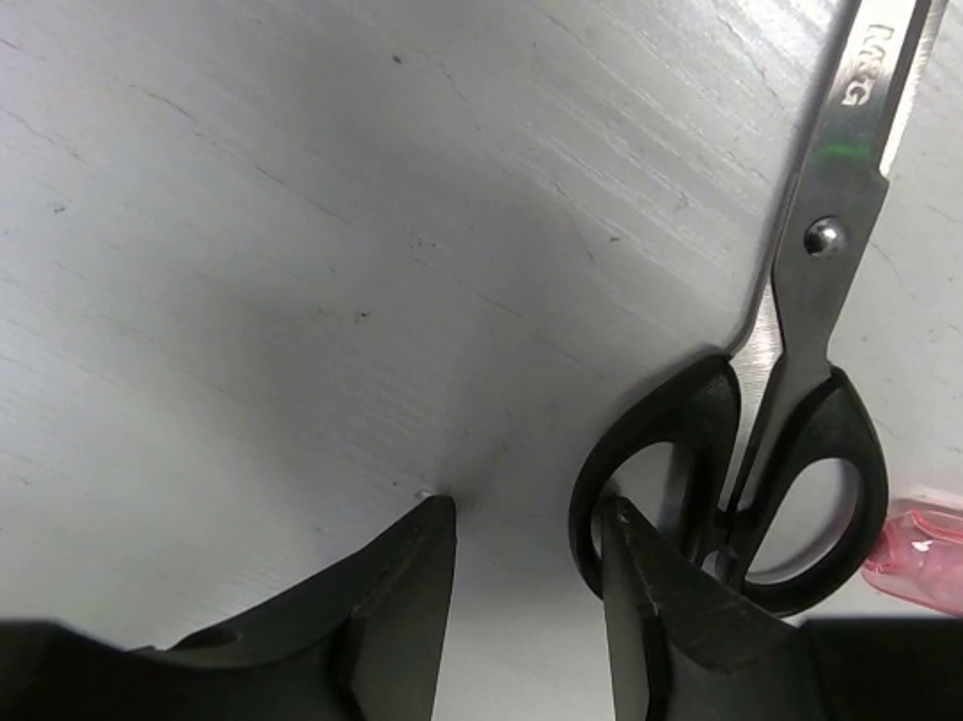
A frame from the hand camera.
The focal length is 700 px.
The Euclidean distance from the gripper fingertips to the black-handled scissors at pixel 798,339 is 6.5 centimeters.
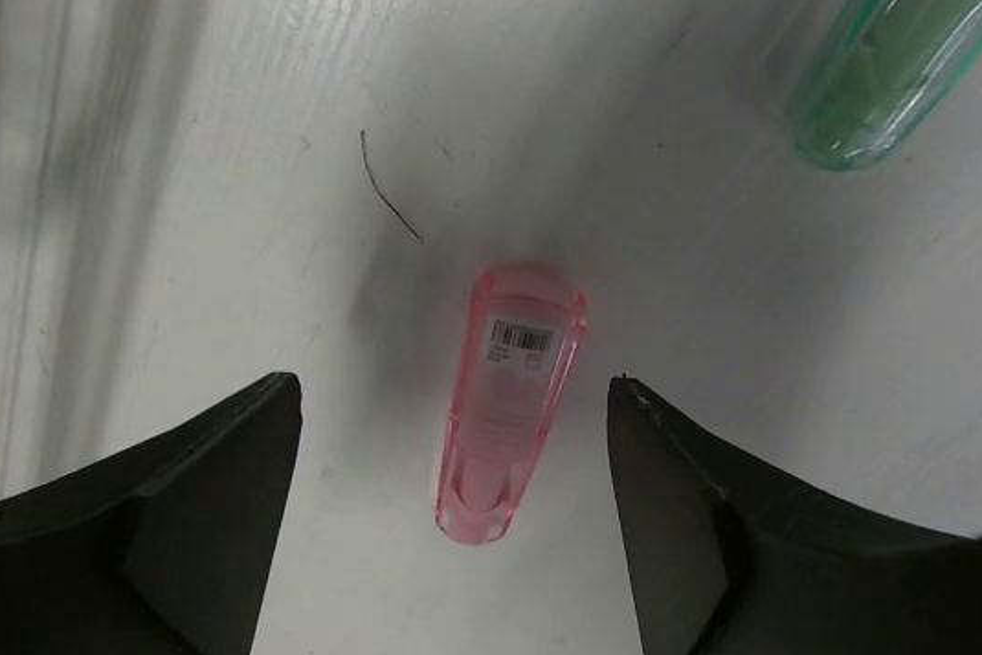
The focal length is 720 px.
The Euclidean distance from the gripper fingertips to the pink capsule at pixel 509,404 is 2.5 centimeters.
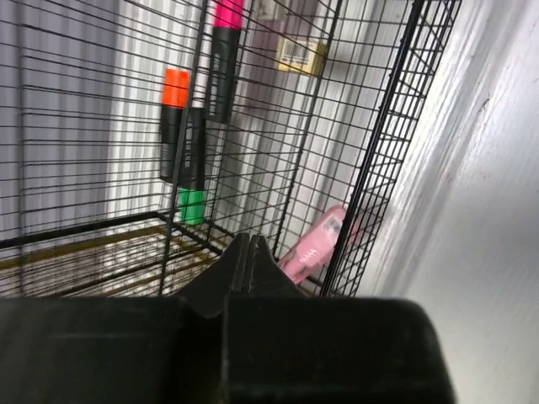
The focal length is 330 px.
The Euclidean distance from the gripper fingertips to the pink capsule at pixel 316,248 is 9.8 centimeters.
